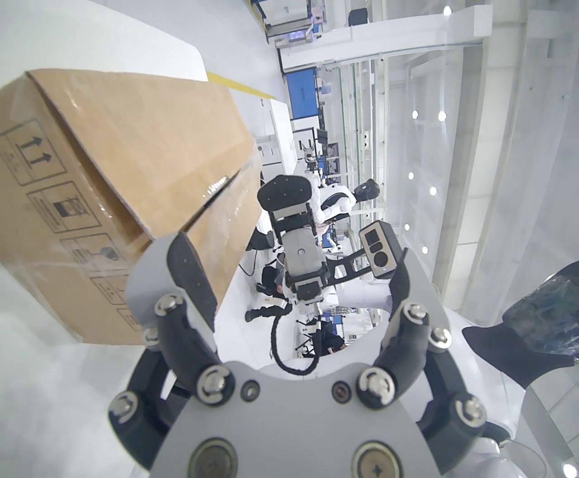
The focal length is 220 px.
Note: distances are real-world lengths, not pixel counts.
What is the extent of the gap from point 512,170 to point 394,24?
371.8cm

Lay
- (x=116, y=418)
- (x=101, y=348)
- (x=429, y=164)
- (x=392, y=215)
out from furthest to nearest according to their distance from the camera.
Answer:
1. (x=392, y=215)
2. (x=429, y=164)
3. (x=101, y=348)
4. (x=116, y=418)

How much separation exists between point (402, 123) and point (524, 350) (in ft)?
22.196

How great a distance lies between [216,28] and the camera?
217.5cm

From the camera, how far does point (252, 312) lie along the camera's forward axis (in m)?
2.343

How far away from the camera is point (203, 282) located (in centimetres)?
10.6

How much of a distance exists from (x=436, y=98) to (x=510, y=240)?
3499mm

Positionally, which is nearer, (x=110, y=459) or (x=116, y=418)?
(x=116, y=418)

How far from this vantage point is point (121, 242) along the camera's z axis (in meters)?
0.147

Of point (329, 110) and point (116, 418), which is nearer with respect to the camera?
point (116, 418)

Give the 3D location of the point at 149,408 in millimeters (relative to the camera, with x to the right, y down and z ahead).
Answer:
(-46, 53, 64)

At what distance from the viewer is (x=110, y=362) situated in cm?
27.2

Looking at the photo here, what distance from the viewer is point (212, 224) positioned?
0.255m

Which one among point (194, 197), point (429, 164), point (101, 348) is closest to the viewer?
point (194, 197)

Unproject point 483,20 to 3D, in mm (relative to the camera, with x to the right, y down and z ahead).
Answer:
(3013, -3516, 2959)

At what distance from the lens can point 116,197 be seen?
0.468 ft

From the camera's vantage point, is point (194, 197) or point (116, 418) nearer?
point (116, 418)

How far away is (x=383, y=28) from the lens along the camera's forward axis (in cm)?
411.3

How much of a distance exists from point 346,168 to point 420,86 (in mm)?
2657

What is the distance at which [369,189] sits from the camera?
2097 millimetres

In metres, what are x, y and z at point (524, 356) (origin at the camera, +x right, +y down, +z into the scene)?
(0.419, 0.216, 0.356)

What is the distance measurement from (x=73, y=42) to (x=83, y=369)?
1.359 feet

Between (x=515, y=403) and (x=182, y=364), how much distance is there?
56.7 centimetres
